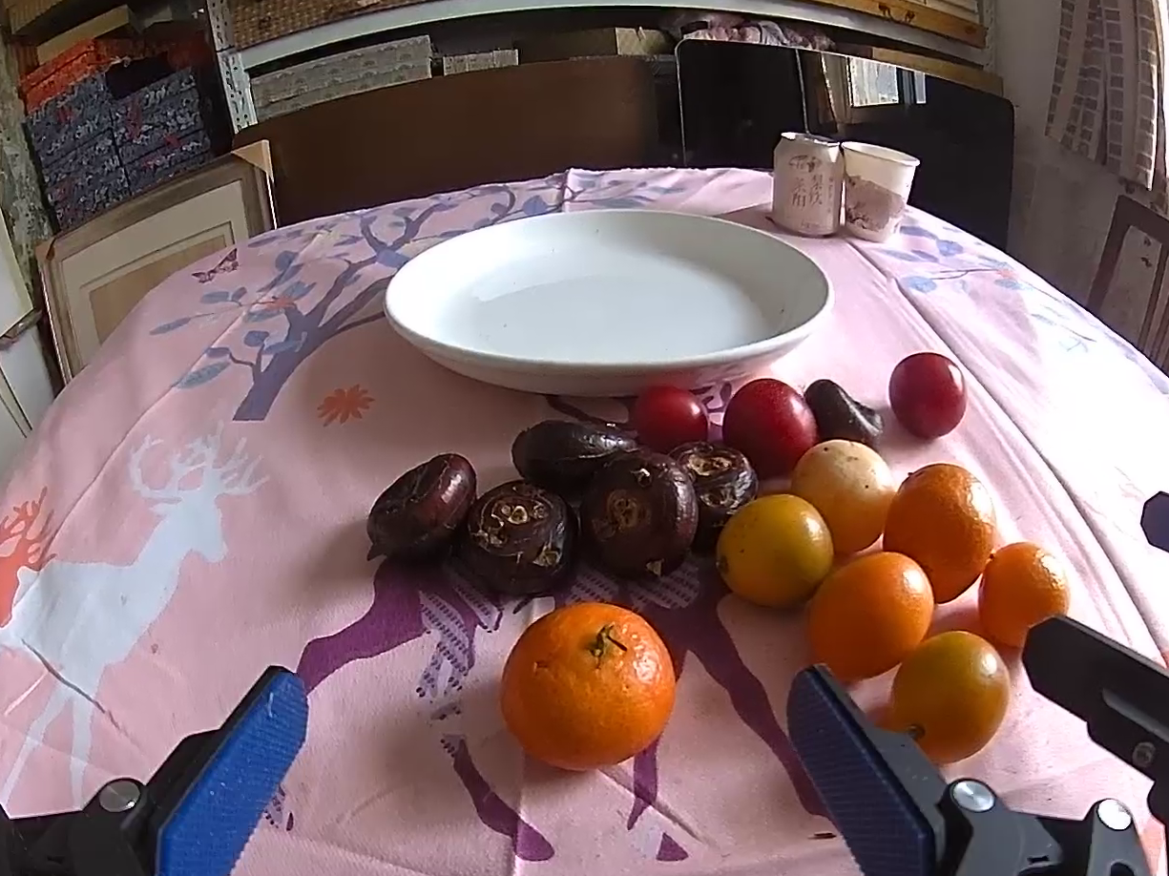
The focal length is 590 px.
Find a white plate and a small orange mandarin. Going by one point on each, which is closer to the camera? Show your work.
White plate: pixel (598, 302), depth ≈ 34.4 cm
Small orange mandarin: pixel (588, 680), depth ≈ 13.4 cm
Compare the depths: 13.4 < 34.4
Answer: small orange mandarin
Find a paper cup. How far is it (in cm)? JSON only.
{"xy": [879, 177], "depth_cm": 38.7}
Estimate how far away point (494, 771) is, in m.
0.154
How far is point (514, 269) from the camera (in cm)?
38.7
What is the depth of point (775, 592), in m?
0.169
